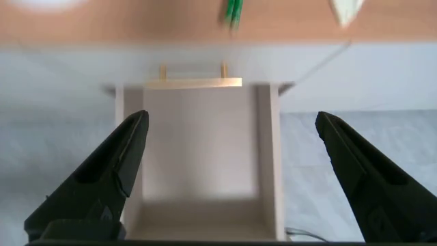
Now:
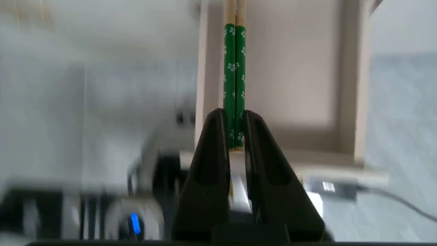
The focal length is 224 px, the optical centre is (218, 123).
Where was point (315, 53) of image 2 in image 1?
[234, 126]
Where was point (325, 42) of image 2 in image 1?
[242, 116]
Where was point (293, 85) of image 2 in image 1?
[217, 157]
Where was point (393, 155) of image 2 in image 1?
[308, 197]
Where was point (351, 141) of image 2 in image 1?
[272, 221]
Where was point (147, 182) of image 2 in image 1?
out of view
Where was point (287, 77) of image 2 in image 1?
[210, 150]
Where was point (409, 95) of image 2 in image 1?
[313, 143]
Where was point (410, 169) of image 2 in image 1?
[321, 207]
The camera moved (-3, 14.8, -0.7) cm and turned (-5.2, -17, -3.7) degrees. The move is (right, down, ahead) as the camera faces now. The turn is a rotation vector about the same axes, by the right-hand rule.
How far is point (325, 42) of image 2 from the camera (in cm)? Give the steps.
Same point in image 1: (242, 116)
Lens distortion: small
Without the rotation = (242, 116) rotated by (5.2, 17, 3.7) degrees = (315, 98)
Disparity in y = 98 - 42 = 56 px
Pixels from centre = 98 - 123 = -25 px
Depth = (focal length · move down - pixels from centre · move ahead) / disparity = (224 · 14.8 - (-25) · (-0.7)) / 56 = (3315.2 - 17.5) / 56 = 3297.7 / 56 = 58.9 cm
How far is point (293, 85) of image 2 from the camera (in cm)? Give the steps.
Same point in image 1: (217, 157)
Lens distortion: small
Without the rotation = (217, 157) rotated by (5.2, 17, 3.7) degrees = (283, 139)
Disparity in y = 139 - 85 = 54 px
Pixels from centre = 139 - 123 = 16 px
Depth = (focal length · move down - pixels from centre · move ahead) / disparity = (224 · 14.8 - 16 · (-0.7)) / 54 = (3315.2 - (-11.2)) / 54 = 3326.4 / 54 = 61.6 cm
